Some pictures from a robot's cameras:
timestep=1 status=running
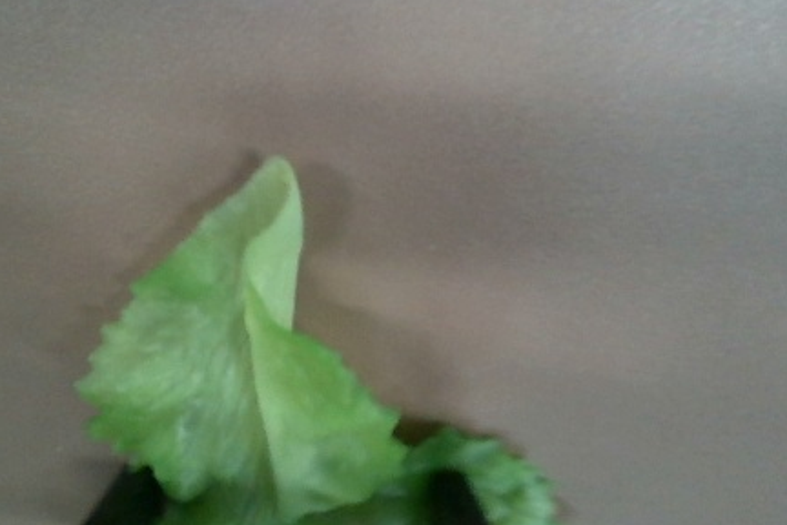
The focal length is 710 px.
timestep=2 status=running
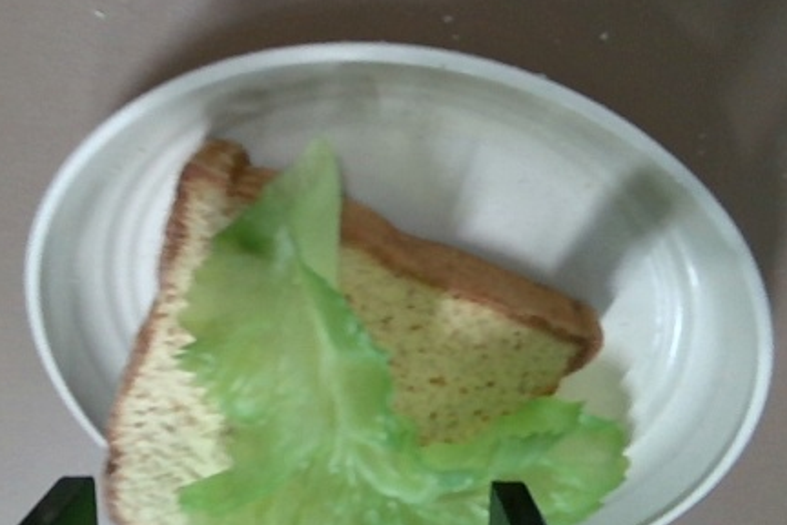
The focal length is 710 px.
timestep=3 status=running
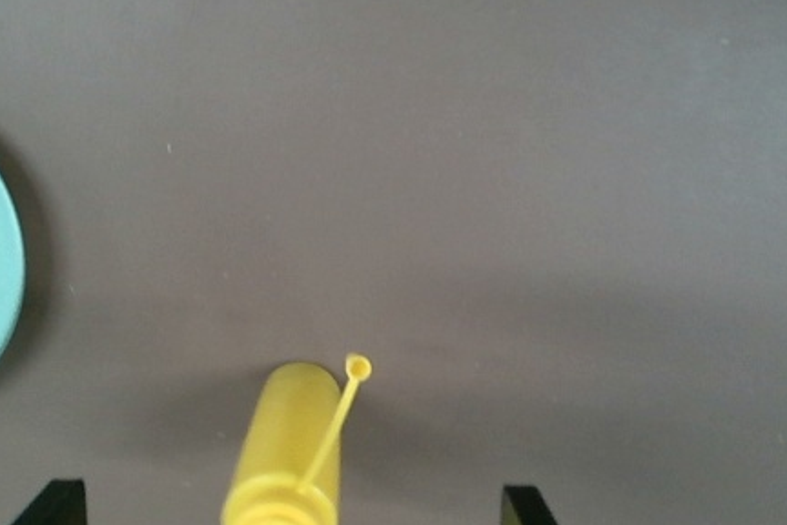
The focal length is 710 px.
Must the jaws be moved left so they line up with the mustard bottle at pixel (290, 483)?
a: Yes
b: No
a
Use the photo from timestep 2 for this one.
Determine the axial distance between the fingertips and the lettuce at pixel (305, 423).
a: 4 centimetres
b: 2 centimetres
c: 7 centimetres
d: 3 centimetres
b
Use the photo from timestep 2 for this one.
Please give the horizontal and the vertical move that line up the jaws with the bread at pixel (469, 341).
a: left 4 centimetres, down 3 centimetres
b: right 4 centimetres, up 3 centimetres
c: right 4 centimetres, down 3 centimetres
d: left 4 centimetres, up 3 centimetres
b
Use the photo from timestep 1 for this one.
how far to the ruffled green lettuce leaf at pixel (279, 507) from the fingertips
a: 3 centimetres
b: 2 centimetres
a
